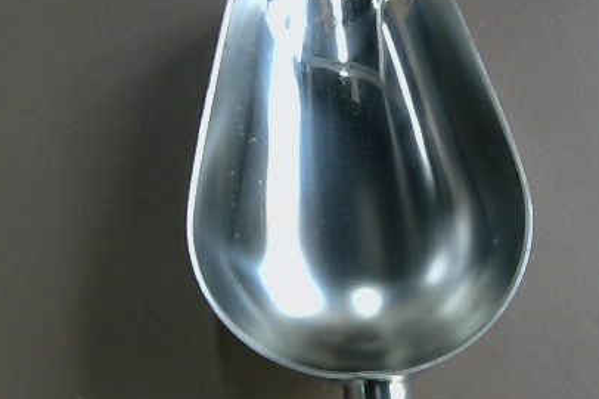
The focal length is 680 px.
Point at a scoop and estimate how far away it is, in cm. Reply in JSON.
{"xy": [359, 204], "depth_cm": 21.5}
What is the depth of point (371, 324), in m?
0.20
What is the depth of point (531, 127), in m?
0.24
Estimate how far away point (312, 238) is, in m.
0.21
